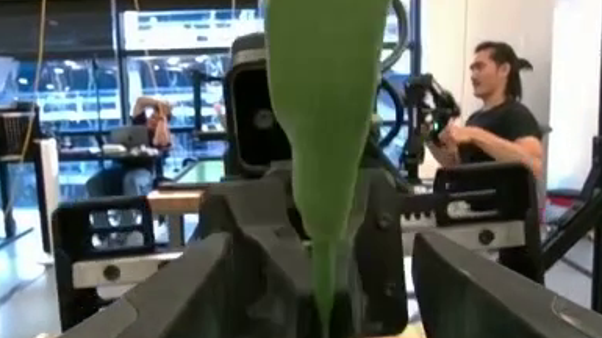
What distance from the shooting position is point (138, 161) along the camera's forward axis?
3.672m

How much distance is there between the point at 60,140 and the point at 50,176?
0.469m

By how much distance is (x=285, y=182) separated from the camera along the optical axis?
0.181 m

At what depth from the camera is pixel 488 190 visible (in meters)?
0.199

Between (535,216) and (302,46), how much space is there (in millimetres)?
166

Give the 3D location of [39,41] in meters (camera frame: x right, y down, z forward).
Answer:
(-2.028, -0.990, 3.812)

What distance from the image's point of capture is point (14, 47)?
12.453 feet

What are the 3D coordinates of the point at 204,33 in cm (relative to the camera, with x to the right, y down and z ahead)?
(-77.1, -107.0, 397.3)

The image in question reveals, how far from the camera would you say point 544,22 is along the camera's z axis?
422.4 cm

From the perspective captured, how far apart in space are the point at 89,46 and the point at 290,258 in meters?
4.178

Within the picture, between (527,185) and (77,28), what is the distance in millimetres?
4209

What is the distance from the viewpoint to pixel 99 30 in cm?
385.8

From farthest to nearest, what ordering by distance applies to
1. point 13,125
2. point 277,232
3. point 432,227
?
1. point 13,125
2. point 432,227
3. point 277,232

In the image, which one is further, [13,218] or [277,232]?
[13,218]

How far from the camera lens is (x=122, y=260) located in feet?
0.616

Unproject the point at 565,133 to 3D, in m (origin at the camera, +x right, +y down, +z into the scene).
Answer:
(2.207, -0.295, 4.337)

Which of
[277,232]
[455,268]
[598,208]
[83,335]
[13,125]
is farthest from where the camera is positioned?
[13,125]

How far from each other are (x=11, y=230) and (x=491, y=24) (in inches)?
161.58

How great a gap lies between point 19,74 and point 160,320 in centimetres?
440.3

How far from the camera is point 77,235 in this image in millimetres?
184

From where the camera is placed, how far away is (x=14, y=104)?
369.3cm

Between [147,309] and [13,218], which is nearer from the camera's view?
[147,309]

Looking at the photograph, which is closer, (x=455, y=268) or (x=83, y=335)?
(x=83, y=335)
